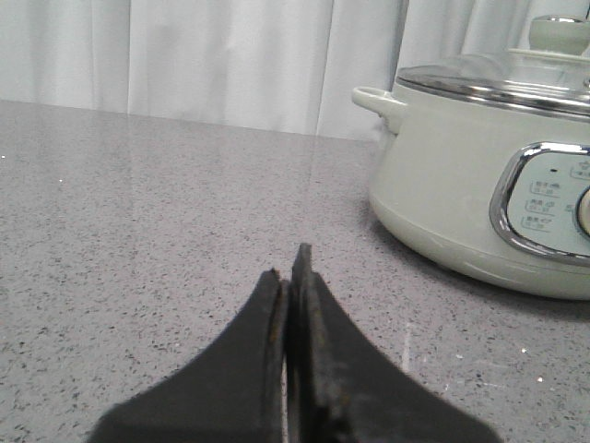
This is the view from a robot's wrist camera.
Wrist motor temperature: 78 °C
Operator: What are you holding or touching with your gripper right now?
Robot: Nothing
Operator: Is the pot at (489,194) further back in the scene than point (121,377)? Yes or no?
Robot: yes
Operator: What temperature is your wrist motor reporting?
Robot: My wrist motor is reporting 78 °C.
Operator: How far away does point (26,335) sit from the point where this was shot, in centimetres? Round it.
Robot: 23 centimetres
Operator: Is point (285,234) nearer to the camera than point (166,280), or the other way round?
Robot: point (166,280)
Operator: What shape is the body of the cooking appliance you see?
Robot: Round, with bulging sides
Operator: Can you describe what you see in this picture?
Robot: A pale electric cooker with a glass lid sits on a speckled grey surface in front of a white curtain-like backdrop, with dark gripper fingers at the bottom of the view.
